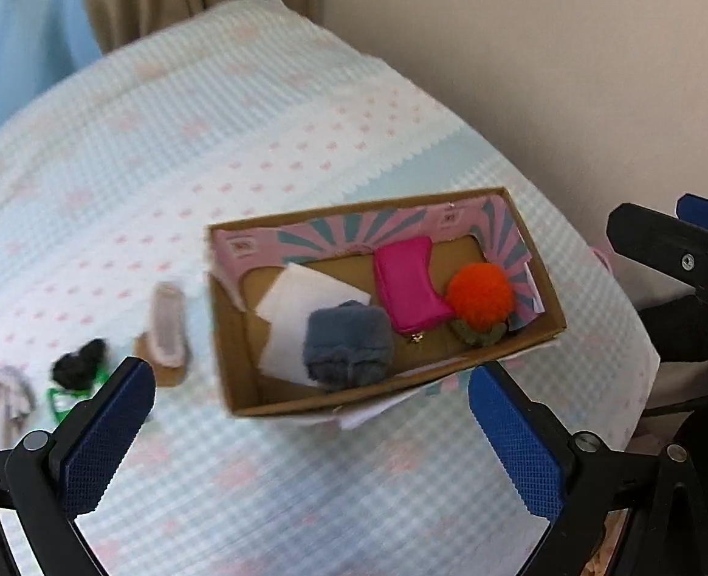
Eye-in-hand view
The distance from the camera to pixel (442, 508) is 33.5 centimeters.
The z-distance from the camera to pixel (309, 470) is 34.2 centimeters.
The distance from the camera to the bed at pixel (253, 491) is 32.6 centimeters.
